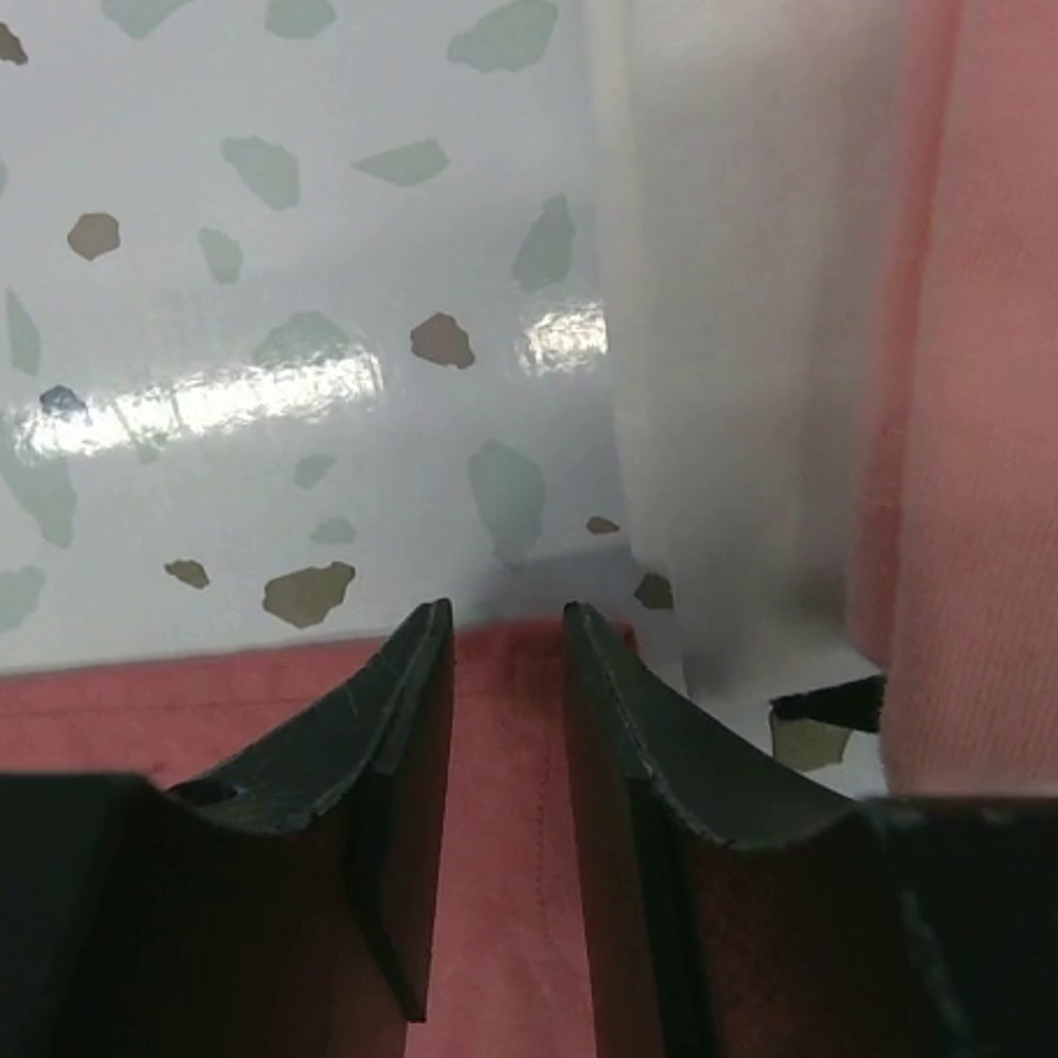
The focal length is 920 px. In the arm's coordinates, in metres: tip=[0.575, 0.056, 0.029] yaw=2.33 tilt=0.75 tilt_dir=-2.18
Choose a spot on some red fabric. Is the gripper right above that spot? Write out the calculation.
Red fabric: pixel (511, 994)
Spot straight below the gripper: (516, 610)
Offset right in the picture ≈ -0.002 m
Offset up in the picture ≈ -0.078 m
Picture right, in the arm's axes = (cos(yaw), sin(yaw)) = (cos(2.33), sin(2.33)) = (-0.688, 0.725)
Picture up, in the arm's axes = (-sin(yaw), cos(yaw)) = (-0.725, -0.688)
Move = offset right * picture right + offset up * picture up = -0.002 * (-0.688, 0.725) + (-0.078) * (-0.725, -0.688) = (0.058, 0.052) m
Target = tip + move = (0.575, 0.056) + (0.058, 0.052) = (0.633, 0.108) m
Distance to move = sqrt(0.058^2 + 0.052^2) = 0.078 m
Lined up (within 0.02 m)? 0.078 >= 0.02, so no
